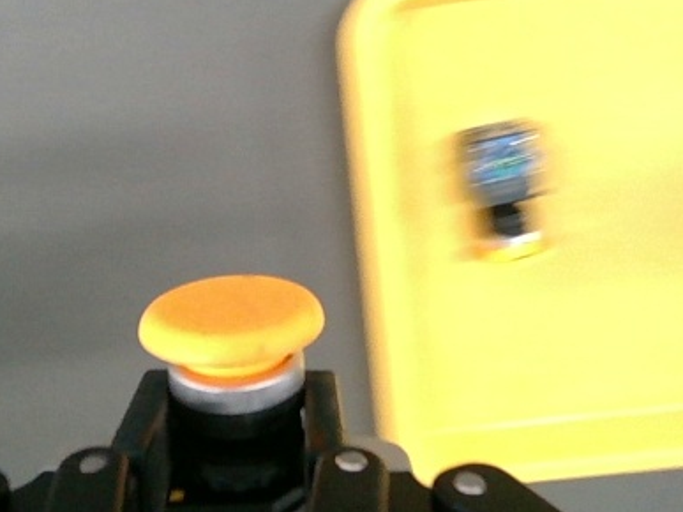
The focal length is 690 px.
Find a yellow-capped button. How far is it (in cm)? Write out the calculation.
Location: (226, 327)
Edges: (140, 327), (322, 327)
Size in the image = 322 - 140 = 182 px
Physical size: about 3.8 cm
Distance = focal length * physical size / size in the image = 690 * 3.8 / 182 = 14.4 cm
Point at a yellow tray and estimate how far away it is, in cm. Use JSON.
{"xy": [659, 339], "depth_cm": 44.0}
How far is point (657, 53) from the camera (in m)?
0.38
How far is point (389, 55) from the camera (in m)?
0.38
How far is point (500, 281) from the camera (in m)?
0.43
